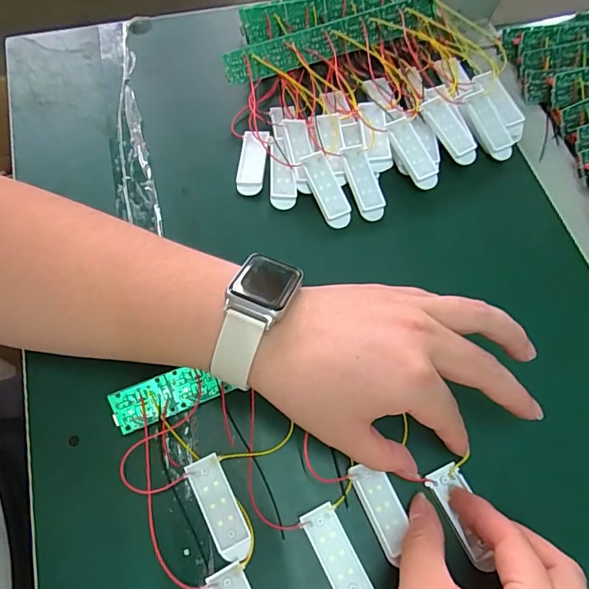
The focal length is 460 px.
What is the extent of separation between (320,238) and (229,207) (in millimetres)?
74

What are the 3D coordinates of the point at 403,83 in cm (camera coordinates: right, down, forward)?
(9.0, -17.6, 40.3)

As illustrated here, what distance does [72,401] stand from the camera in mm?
272

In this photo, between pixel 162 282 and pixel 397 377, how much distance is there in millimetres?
125

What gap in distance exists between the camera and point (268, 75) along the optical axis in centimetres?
38.5

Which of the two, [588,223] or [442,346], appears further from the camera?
[588,223]

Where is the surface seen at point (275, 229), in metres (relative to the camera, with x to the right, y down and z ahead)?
(-0.015, -0.048, 0.349)

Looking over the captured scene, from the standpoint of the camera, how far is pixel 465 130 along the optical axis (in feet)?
1.227

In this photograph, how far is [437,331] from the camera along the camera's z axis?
0.236 m

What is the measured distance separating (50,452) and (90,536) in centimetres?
5.6

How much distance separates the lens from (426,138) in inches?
14.99

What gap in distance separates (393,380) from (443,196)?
0.199 metres

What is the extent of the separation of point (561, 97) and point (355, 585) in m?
0.404

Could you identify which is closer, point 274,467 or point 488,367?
point 488,367

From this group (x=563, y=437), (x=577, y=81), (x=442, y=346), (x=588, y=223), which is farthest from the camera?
(x=577, y=81)

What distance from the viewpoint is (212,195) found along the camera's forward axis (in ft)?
1.169

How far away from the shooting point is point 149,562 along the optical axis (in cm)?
24.3

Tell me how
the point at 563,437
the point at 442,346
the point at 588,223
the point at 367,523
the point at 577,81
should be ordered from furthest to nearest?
the point at 577,81 > the point at 588,223 > the point at 563,437 > the point at 367,523 > the point at 442,346

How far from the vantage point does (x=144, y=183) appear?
355 millimetres

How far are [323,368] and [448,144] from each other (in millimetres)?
240

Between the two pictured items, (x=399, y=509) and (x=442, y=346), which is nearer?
(x=442, y=346)

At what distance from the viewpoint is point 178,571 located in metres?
0.240

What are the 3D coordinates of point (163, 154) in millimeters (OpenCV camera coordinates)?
(-105, -111, 367)
